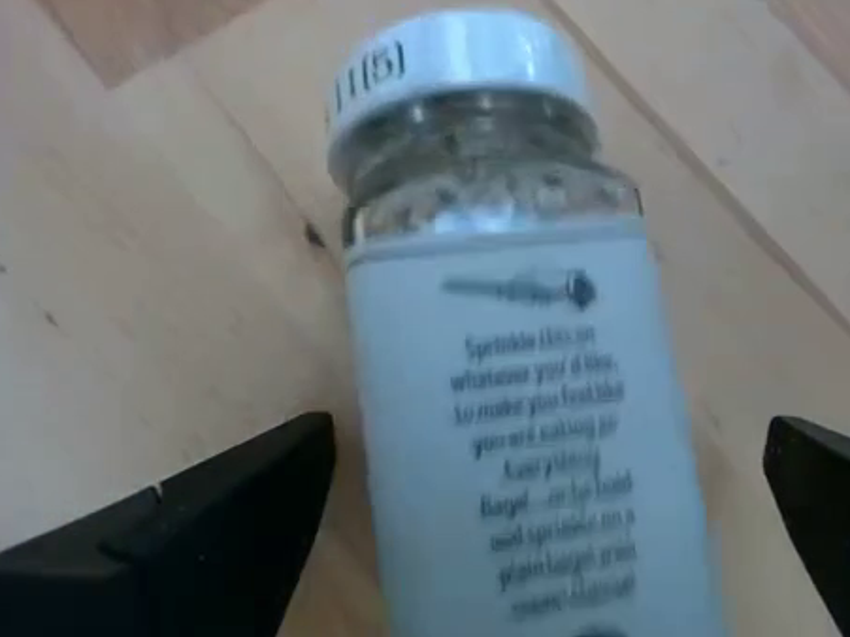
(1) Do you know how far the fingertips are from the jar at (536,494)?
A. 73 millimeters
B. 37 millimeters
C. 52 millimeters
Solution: B. 37 millimeters
